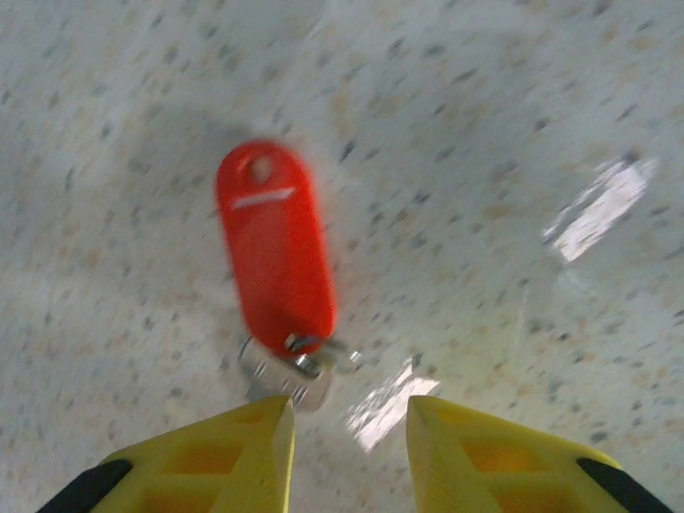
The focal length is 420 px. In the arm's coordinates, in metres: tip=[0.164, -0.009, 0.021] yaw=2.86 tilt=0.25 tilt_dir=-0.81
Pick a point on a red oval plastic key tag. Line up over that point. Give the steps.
Red oval plastic key tag: at (278, 274)
Going straight down, the gripper lands at: (360, 381)
Error right in the picture ≈ -0.017 m
Error up in the picture ≈ 0.030 m
Picture right, in the arm's axes = (cos(yaw), sin(yaw)) = (cos(2.86), sin(2.86)) = (-0.961, 0.278)
Picture up, in the arm's axes = (-sin(yaw), cos(yaw)) = (-0.278, -0.961)
Move = error right · picture right + error up · picture up = -0.017 · (-0.961, 0.278) + 0.030 · (-0.278, -0.961) = (0.008, -0.034) m
New position = tip + move = (0.164, -0.009) + (0.008, -0.034) = (0.172, -0.043) m
Distance to move = √(0.008² + (-0.034)²) = 0.035 m
Lined up already (within 0.02 m)? 0.035 ≥ 0.02, so no
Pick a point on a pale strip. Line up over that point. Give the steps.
Pale strip: at (263, 197)
Going straight down, the gripper lands at: (360, 381)
Error right in the picture ≈ -0.020 m
Error up in the picture ≈ 0.047 m
Picture right, in the arm's axes = (cos(yaw), sin(yaw)) = (cos(2.86), sin(2.86)) = (-0.961, 0.278)
Picture up, in the arm's axes = (-sin(yaw), cos(yaw)) = (-0.278, -0.961)
Move = error right · picture right + error up · picture up = -0.020 · (-0.961, 0.278) + 0.047 · (-0.278, -0.961) = (0.006, -0.051) m
New position = tip + move = (0.164, -0.009) + (0.006, -0.051) = (0.170, -0.060) m
Distance to move = √(0.006² + (-0.051)²) = 0.051 m
Lined up already (within 0.02 m)? 0.051 ≥ 0.02, so no
